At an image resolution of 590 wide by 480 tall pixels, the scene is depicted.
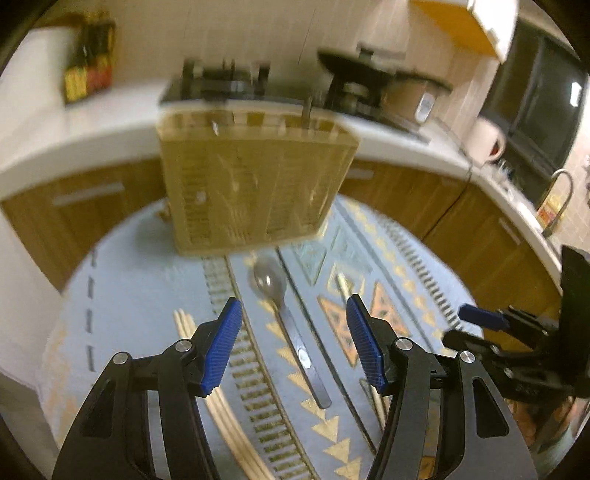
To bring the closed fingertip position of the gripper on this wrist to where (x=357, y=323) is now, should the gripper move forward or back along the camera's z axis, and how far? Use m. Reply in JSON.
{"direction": "back", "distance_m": 0.031}

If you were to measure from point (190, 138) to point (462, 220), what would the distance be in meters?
1.052

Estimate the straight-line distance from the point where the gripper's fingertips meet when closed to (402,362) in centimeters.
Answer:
7.4

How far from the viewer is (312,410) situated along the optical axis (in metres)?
0.161

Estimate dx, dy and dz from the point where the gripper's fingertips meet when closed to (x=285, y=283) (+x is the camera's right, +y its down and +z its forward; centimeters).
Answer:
(-1.0, 0.7, 11.3)

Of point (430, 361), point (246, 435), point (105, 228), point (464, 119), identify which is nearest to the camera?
point (430, 361)

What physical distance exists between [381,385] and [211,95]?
0.462m

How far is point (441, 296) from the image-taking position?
0.286 m

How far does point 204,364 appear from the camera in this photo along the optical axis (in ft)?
0.225

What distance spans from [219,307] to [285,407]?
0.114m

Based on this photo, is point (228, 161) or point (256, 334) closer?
point (228, 161)

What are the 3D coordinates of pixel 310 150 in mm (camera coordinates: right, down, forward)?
(13, -81, 183)

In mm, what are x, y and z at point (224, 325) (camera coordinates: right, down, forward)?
(-31, 35, 93)

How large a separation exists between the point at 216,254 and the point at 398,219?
626mm

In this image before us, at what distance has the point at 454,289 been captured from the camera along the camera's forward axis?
0.303 m

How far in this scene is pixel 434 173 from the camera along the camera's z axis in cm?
57.5

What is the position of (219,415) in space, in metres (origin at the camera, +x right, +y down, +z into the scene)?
(-0.062, 0.140, 0.141)

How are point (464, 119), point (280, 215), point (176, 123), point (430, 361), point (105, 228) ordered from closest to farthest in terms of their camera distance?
point (430, 361) < point (176, 123) < point (280, 215) < point (105, 228) < point (464, 119)

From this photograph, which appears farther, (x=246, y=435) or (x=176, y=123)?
(x=176, y=123)

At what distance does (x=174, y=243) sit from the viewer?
24.2 cm

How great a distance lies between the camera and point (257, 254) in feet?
0.855

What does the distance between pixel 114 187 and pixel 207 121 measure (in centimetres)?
19.2

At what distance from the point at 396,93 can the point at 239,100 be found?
792 millimetres

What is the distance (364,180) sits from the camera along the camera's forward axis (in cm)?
48.2

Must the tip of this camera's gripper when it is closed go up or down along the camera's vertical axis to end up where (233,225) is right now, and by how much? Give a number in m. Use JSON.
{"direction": "up", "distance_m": 0.055}

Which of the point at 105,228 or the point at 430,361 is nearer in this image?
the point at 430,361

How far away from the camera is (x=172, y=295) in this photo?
201mm
